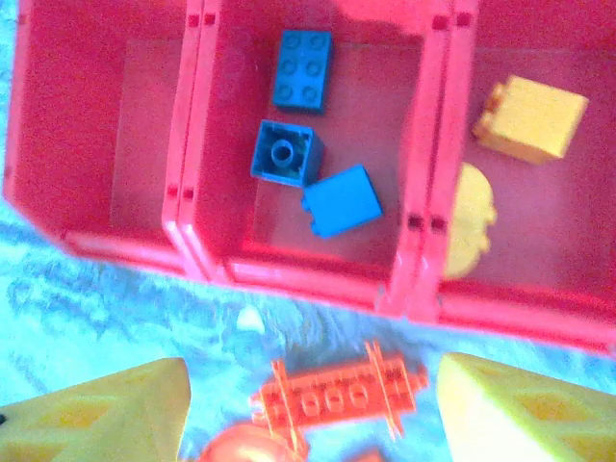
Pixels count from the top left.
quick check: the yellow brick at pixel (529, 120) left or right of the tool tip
Right
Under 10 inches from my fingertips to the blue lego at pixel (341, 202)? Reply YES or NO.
YES
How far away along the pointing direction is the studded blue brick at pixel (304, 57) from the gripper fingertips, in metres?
0.190 metres
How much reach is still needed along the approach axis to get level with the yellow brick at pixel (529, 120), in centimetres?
13.1 centimetres
